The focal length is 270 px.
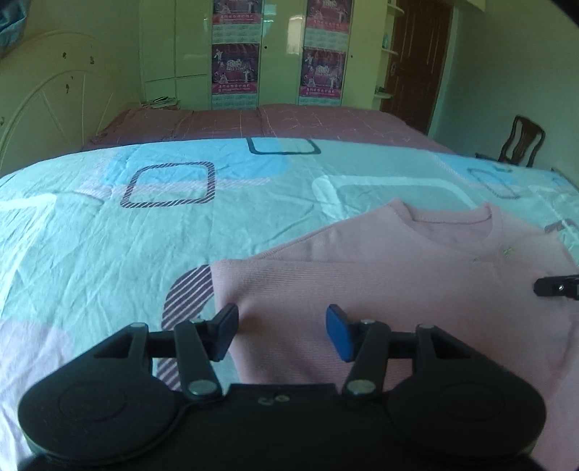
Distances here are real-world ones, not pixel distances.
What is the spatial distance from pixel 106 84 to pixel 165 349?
1.719 m

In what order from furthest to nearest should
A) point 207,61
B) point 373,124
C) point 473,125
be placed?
point 473,125 → point 207,61 → point 373,124

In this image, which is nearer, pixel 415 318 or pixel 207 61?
pixel 415 318

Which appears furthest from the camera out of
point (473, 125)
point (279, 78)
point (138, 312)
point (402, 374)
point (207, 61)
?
point (473, 125)

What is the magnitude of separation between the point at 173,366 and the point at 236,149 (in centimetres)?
32.2

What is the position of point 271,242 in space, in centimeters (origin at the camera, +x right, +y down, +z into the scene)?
(-1.0, -0.3, 22.8)

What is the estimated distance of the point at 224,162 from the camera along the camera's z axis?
34.0cm

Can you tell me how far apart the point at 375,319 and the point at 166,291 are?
0.483ft

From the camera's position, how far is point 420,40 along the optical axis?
2143 millimetres

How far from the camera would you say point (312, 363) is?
0.475 ft

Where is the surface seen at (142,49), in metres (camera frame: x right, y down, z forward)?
(-1.162, -1.616, 1.544)

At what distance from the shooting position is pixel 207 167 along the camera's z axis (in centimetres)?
32.6

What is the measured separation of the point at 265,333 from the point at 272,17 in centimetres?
238.1

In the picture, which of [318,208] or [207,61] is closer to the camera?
[318,208]

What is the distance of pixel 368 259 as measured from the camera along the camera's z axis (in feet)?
0.708

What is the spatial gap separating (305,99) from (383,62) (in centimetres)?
111.3

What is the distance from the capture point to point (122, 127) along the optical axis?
118.1 centimetres

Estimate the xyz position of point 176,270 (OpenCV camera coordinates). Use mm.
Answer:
(-82, 19, 194)

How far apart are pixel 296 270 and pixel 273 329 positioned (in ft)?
0.179

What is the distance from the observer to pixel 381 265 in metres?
0.212

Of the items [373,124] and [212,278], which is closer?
[212,278]

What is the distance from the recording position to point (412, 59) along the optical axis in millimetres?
2322

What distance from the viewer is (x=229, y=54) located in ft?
5.783
